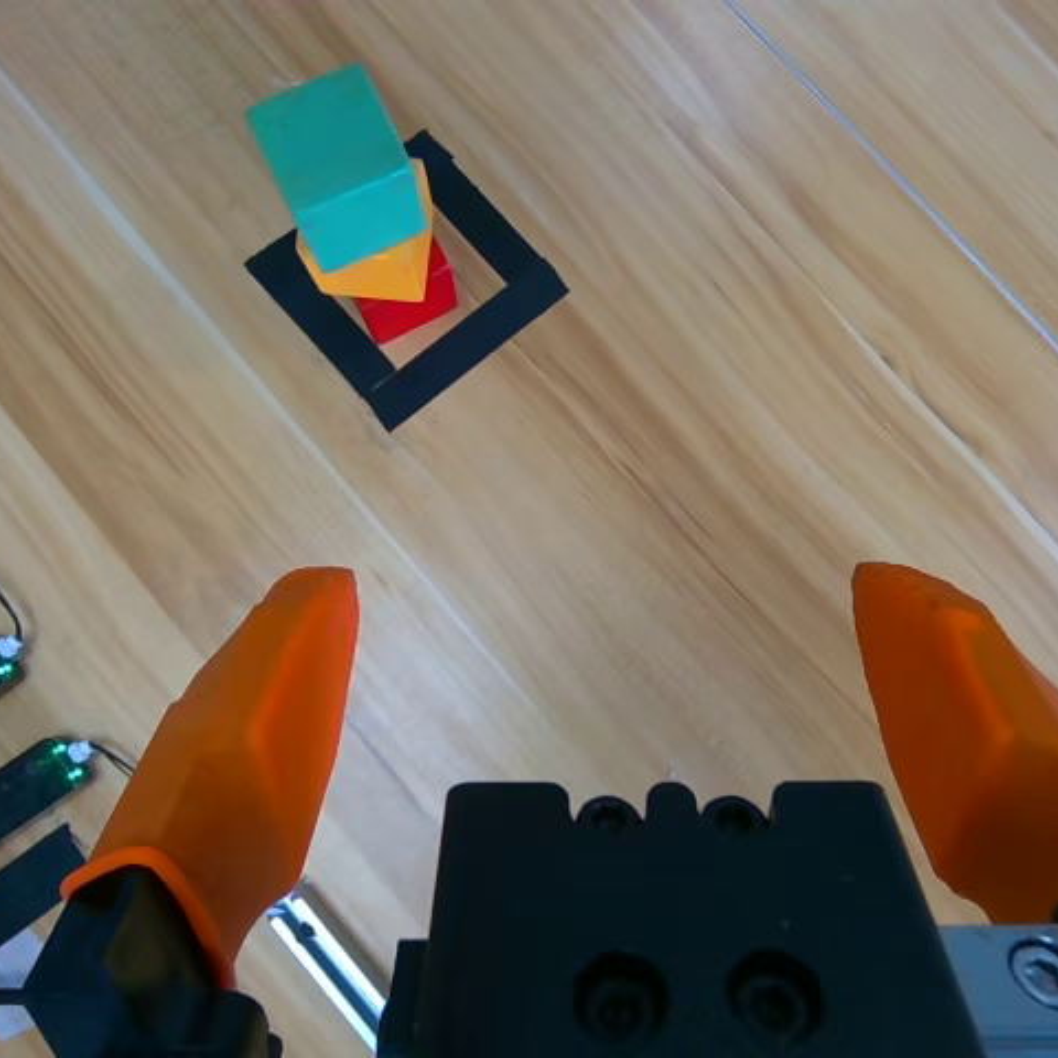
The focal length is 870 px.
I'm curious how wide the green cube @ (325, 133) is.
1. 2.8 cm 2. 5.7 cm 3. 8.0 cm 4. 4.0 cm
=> 4
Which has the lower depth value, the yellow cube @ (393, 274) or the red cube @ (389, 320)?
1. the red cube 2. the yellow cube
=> 2
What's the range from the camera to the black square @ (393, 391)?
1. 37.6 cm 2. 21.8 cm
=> 1
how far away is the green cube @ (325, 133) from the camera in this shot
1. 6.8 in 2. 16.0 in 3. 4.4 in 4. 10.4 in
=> 4
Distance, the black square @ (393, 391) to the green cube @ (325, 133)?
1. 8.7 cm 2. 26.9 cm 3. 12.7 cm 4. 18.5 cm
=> 3
